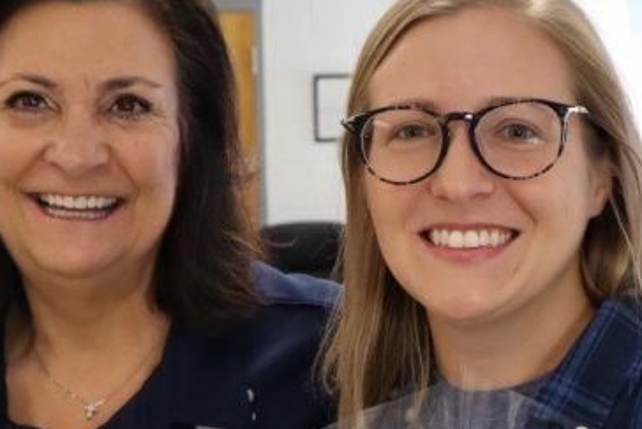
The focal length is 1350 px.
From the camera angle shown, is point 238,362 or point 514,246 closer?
point 514,246

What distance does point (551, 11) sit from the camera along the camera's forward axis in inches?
44.4

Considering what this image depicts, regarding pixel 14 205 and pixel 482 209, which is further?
pixel 14 205

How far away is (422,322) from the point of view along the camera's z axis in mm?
1233

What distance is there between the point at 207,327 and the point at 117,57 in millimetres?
300

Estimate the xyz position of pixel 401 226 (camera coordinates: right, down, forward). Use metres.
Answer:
(0.07, 0.01, 1.12)

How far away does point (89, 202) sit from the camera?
4.59ft

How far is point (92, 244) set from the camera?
139 centimetres

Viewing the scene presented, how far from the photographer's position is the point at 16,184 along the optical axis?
141 cm

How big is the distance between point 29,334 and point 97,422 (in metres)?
0.18

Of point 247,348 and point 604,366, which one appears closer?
point 604,366

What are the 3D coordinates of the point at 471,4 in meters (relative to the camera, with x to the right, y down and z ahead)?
(0.13, -0.17, 1.12)

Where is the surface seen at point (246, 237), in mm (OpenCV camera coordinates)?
(-85, 26, 1541)

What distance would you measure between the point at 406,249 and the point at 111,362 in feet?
1.55

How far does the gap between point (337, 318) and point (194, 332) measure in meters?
0.18

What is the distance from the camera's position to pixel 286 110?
295 inches

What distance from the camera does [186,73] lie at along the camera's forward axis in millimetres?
1468

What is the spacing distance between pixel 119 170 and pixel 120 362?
0.21m

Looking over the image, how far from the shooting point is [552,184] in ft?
3.59

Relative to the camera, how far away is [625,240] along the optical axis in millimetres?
1169

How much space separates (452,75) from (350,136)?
0.42ft
